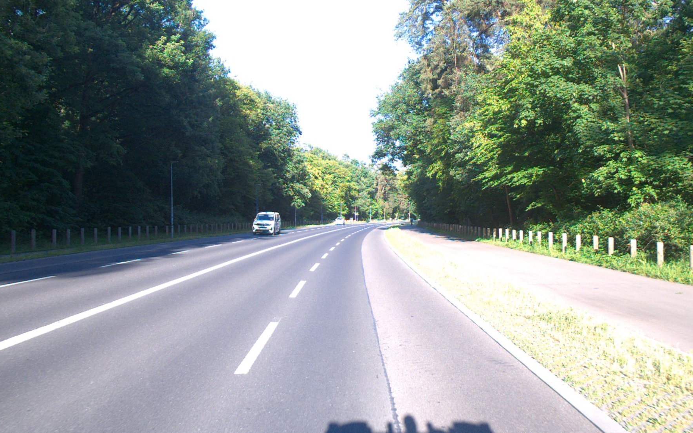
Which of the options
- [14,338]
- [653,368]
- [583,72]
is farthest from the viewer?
[583,72]

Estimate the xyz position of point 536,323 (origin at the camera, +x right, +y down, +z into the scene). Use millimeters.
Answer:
(2803, 1495, 9243)

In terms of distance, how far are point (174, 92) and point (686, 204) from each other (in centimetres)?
2872

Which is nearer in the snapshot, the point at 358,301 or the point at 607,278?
the point at 358,301

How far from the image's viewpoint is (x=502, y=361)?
6948mm

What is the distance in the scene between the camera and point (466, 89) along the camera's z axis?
129 feet

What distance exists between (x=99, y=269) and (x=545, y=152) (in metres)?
21.0

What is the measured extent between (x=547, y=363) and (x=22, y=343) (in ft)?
19.8

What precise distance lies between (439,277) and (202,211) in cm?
5415

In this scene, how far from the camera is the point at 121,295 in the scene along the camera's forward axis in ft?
39.0

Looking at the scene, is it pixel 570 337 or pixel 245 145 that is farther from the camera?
pixel 245 145

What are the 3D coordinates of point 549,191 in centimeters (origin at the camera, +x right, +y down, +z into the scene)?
(1001, -119, 3090)

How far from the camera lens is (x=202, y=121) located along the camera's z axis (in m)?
42.1

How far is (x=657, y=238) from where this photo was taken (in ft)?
59.4

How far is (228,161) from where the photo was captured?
69.1 m

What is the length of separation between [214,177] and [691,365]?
187ft

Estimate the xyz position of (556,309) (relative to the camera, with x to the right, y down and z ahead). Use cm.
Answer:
(335, 142, 1001)

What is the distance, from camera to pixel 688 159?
64.7 ft

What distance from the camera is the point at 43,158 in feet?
107

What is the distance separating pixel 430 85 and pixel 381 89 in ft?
26.8

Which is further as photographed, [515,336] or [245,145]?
[245,145]

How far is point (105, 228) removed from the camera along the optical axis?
41457mm

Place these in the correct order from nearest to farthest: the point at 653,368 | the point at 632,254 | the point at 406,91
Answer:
1. the point at 653,368
2. the point at 632,254
3. the point at 406,91
